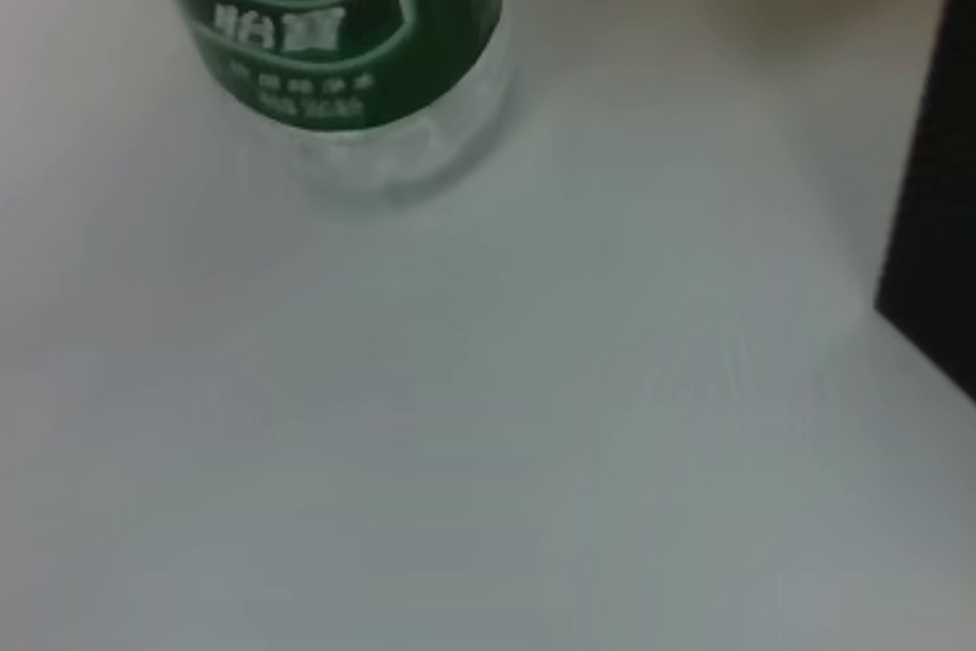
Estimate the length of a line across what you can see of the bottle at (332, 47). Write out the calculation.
True size ≈ 5.8 cm
Edge pixels: (197, 47), (509, 47)
Apparent size = 509 - 197 = 312 px
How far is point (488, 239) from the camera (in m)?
0.318
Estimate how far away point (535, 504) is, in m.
0.299
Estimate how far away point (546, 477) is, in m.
0.301
